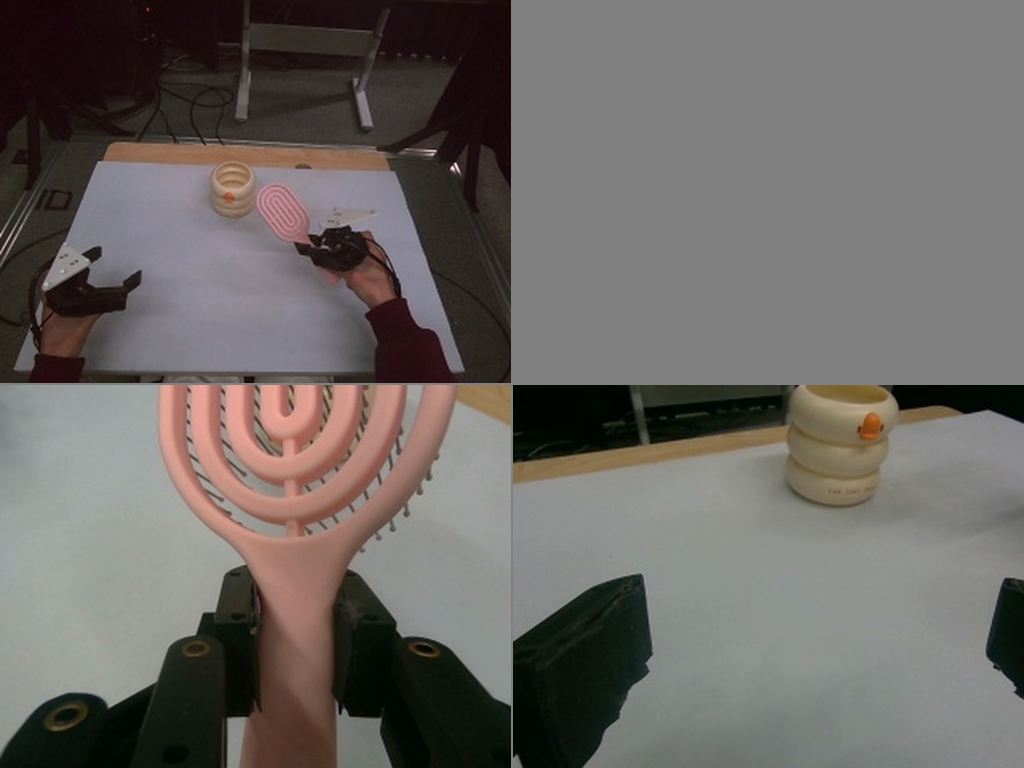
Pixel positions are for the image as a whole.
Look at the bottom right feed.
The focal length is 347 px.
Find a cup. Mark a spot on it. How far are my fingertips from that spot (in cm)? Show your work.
Where the fingertips would meet: at (817, 597), depth ≈ 11.2 cm
Cup: at (839, 446), depth ≈ 31.2 cm
Forward = object depth - fingertip depth = 31.2 - 11.2 = 20.0 cm
Right of the fingertips ≈ 3.9 cm
Down from the fingertips ≈ -12.4 cm
Distance = √(forward² + right² + down²) = √(20.0² + 3.9² + (-12.4)²) = 23.9 cm
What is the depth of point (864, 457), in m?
0.320
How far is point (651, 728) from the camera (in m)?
0.185
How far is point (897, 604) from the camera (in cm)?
26.5
